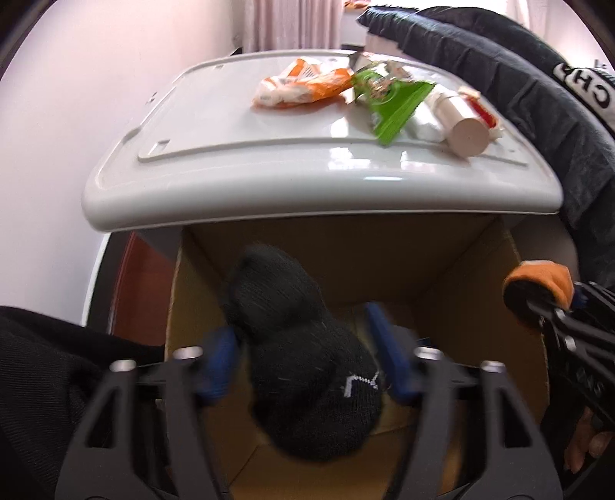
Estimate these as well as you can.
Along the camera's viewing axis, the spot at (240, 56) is 357 millimetres out.
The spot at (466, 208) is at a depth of 174 millimetres.
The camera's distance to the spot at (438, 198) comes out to 167 millimetres.
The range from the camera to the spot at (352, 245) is 258 millimetres.
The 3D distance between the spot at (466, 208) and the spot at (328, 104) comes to 185 millimetres.
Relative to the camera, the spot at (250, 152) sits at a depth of 184 millimetres.
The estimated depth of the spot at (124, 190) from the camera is 153 millimetres.
